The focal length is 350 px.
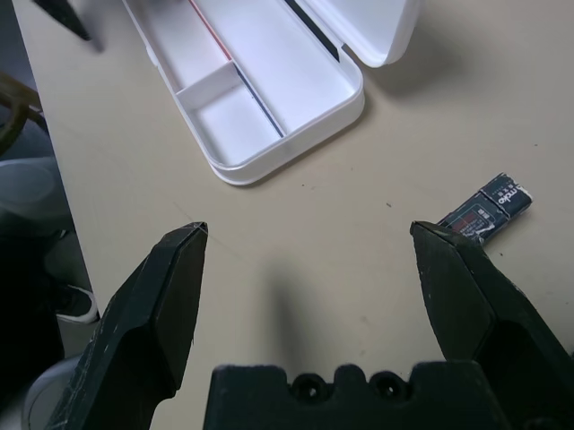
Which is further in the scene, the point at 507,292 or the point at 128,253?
the point at 128,253

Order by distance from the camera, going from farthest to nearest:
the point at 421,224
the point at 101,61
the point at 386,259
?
the point at 101,61 > the point at 386,259 > the point at 421,224

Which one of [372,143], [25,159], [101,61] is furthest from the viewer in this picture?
[25,159]

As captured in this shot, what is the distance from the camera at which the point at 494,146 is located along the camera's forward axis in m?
0.158

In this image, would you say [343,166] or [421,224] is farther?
[343,166]

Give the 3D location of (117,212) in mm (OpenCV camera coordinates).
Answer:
(-88, 0, 189)

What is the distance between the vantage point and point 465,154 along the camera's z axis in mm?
160

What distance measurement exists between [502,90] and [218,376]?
0.588ft

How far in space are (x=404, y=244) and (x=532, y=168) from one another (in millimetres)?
64

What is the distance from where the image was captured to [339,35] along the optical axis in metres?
0.179

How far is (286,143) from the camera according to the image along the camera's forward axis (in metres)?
0.167

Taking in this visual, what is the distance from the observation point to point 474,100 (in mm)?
168

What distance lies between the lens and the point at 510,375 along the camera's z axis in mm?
75

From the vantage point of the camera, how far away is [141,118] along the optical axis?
0.209 m

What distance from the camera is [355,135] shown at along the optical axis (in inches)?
6.92

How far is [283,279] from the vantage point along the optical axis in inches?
6.19

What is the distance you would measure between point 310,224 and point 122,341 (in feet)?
0.348

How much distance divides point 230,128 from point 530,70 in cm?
14.9

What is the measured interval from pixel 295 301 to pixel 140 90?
0.530ft

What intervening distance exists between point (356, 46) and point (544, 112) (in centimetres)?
9.1

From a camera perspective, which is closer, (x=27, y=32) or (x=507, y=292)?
(x=507, y=292)

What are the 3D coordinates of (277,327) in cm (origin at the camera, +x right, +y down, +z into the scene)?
(-0.2, 4.9, 15.0)

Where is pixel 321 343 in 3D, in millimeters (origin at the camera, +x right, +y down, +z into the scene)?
(16, 53, 144)
